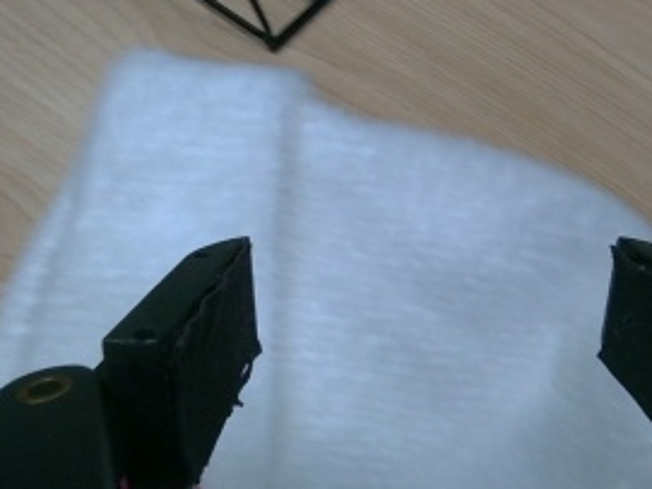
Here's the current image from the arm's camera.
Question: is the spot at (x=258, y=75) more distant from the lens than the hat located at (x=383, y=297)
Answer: Yes

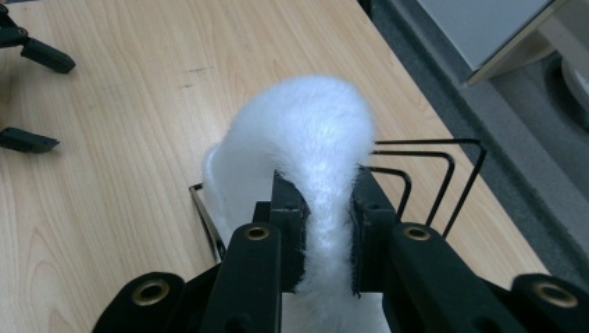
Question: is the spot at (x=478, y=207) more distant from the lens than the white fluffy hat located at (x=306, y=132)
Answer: Yes

